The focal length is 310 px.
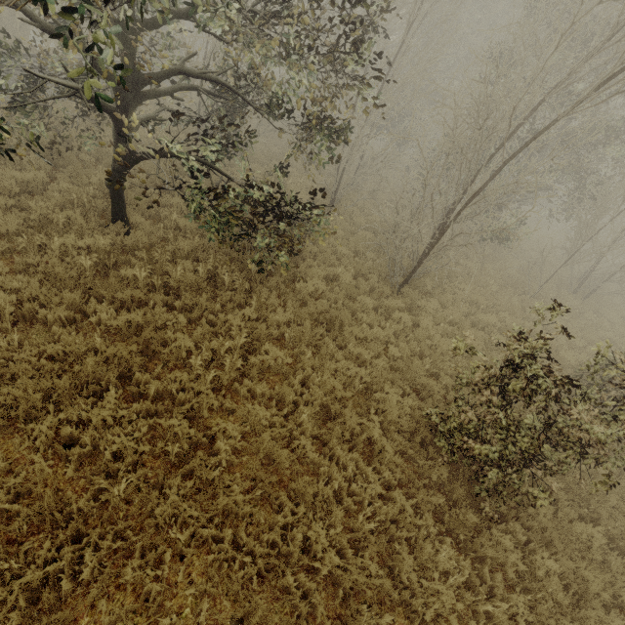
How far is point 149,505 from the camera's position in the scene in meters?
3.84

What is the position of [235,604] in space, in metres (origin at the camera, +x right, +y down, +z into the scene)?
(-0.92, 3.49, 3.74)

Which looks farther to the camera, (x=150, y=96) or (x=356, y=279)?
(x=356, y=279)

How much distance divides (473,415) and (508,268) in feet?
42.5

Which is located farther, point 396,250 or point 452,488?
point 396,250

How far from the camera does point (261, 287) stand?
8070 mm

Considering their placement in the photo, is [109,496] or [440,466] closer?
[109,496]

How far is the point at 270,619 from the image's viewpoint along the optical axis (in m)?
3.74

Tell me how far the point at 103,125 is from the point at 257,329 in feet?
41.9

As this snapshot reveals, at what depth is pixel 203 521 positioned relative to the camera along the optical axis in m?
4.09

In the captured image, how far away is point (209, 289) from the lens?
7500mm

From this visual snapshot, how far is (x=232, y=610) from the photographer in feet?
10.9

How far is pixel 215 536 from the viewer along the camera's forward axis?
4.08 metres

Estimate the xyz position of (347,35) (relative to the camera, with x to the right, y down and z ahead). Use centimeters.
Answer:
(57, -455, 514)

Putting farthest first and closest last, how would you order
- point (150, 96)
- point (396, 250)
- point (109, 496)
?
point (396, 250) → point (150, 96) → point (109, 496)

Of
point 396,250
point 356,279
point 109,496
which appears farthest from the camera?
point 356,279

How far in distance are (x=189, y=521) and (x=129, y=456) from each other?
1.16 m

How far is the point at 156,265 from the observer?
717cm

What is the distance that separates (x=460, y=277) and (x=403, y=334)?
223 inches

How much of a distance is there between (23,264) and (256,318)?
4.67 meters

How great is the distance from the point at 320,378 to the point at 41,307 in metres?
5.47

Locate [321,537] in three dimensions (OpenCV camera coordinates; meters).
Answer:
(0.12, 2.88, 4.00)

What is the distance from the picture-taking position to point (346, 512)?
194 inches
